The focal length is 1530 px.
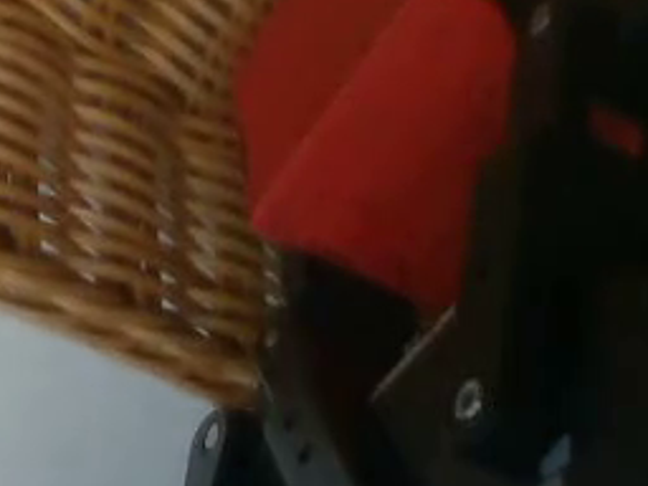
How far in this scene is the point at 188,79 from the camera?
1.023 feet

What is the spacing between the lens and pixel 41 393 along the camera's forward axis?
37.7 centimetres

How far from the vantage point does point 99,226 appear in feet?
0.938

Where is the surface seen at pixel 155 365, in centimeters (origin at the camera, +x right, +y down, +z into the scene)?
(-3.1, 2.3, 28.6)

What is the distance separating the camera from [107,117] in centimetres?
29.8

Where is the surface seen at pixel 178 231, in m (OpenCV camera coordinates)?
(-0.028, -0.002, 0.296)

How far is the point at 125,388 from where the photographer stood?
37.8 cm

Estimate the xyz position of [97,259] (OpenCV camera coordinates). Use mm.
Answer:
(-42, 3, 281)

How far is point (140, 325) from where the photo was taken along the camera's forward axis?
0.281 meters

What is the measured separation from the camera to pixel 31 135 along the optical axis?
286 mm

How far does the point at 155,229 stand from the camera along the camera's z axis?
293 mm

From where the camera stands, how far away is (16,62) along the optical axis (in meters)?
0.292
